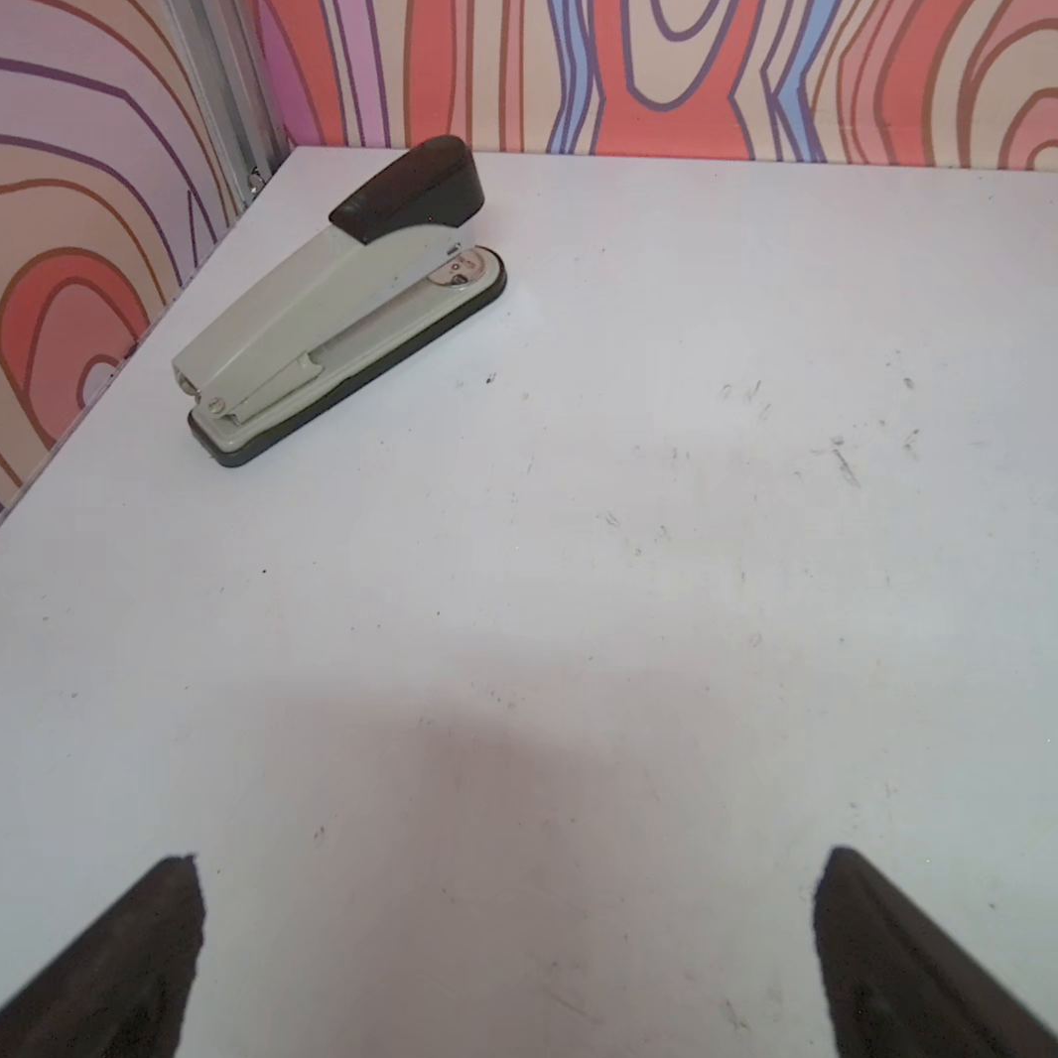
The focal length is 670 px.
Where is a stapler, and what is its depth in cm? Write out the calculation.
Location: (391, 276)
Edges: (192, 395), (482, 205)
Span in the image = √((482 − 192)² + (395 − 205)²) = 347 px
Physical span ≈ 14.1 cm
Distance = focal length × physical span ÷ span in the image = 670 × 14.1 ÷ 347 = 27.2 cm
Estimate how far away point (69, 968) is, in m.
0.072
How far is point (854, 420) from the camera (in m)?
0.252
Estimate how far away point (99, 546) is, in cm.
24.5
